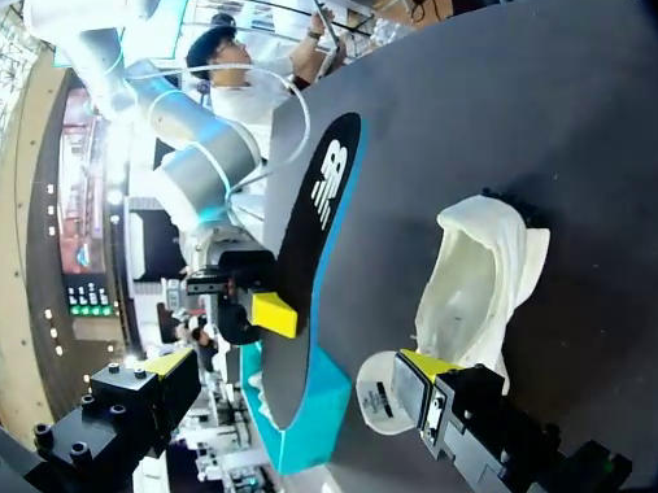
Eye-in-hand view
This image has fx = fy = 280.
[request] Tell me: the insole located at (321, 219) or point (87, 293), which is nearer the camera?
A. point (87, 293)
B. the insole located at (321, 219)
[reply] B
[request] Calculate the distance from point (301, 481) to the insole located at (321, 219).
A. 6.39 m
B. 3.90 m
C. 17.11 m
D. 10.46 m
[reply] B
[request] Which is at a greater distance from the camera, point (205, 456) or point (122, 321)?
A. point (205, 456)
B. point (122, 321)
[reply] B
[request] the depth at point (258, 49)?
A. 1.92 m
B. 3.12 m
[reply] B
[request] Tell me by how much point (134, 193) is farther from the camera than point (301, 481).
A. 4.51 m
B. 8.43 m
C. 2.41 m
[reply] C
